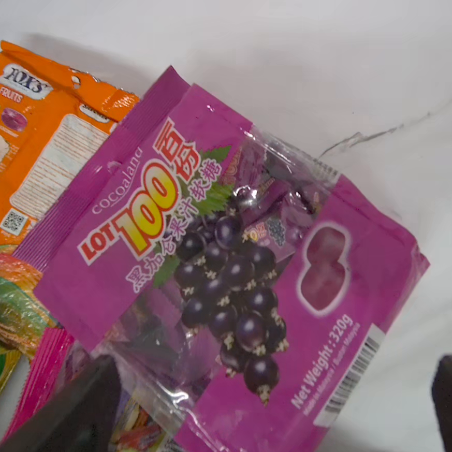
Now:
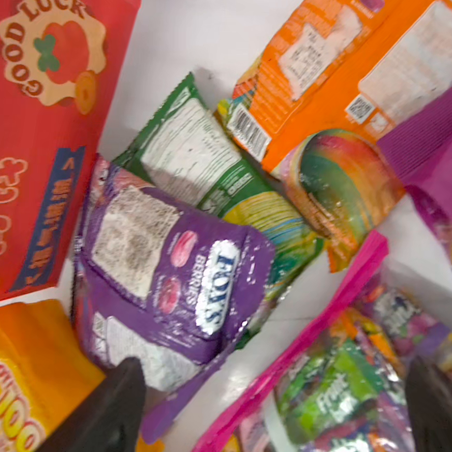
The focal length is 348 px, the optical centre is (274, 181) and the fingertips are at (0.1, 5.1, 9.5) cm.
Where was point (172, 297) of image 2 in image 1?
out of view
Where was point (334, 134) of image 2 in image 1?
out of view
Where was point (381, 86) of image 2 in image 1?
[31, 196]
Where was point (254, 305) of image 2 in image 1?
out of view
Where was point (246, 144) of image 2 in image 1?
out of view
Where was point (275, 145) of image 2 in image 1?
out of view
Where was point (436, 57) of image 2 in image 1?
[74, 161]
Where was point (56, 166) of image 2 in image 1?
out of view
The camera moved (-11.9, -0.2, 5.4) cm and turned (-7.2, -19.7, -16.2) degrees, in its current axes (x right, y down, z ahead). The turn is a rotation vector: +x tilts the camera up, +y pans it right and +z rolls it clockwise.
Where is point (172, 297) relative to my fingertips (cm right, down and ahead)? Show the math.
Match in image 1: out of view, so can't triangulate
Depth by eye ~ 17.9 cm
Right of the camera ~ -5.2 cm
Down from the camera ~ 5.6 cm
From the fingertips = (right, down, depth) - fingertips = (-5.2, 5.6, 17.9) - (0.1, 5.1, 9.5) = (-5.3, 0.5, 8.4) cm
Would the fingertips close on that exact spot? no
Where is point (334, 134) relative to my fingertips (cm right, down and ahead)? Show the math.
Match in image 1: out of view, so can't triangulate
Depth by eye ~ 19.3 cm
Right of the camera ~ 3.3 cm
Down from the camera ~ -2.4 cm
From the fingertips = (right, down, depth) - fingertips = (3.3, -2.4, 19.3) - (0.1, 5.1, 9.5) = (3.2, -7.5, 9.8) cm
Would the fingertips close on that exact spot? no
